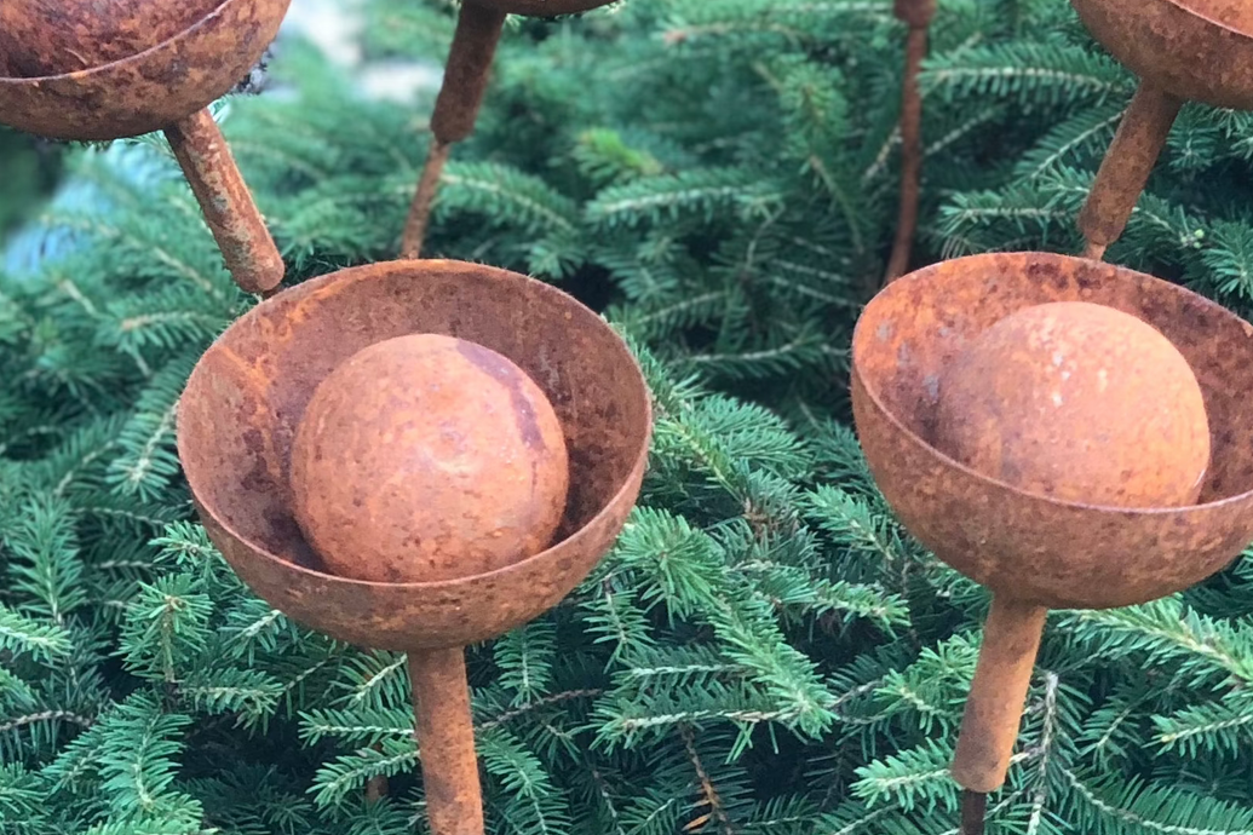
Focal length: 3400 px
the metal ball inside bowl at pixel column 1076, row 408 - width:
51mm.
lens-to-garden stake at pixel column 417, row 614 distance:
630mm.
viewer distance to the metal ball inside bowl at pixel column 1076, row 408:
625mm.
